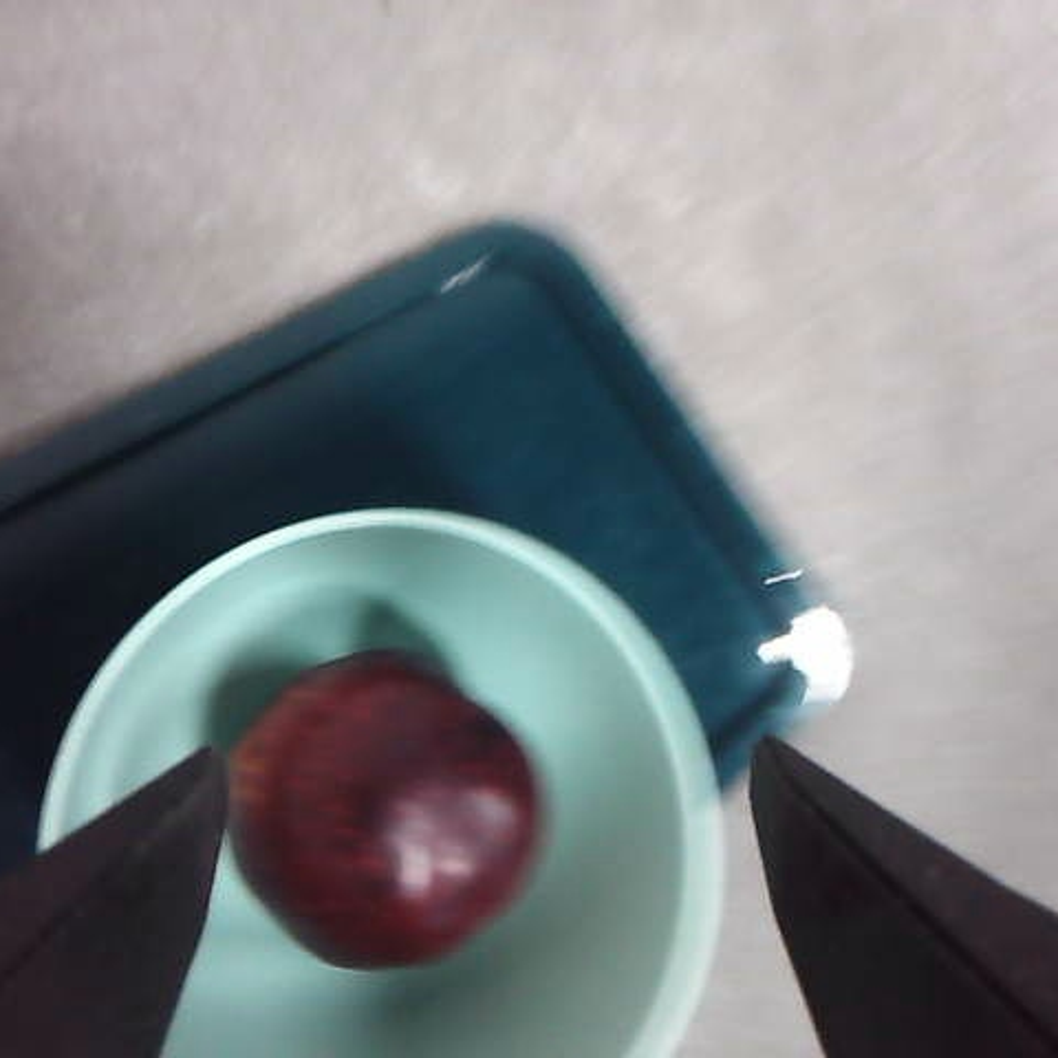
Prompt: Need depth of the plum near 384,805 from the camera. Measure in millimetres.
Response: 177 mm

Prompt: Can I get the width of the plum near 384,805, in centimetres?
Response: 5.9 cm

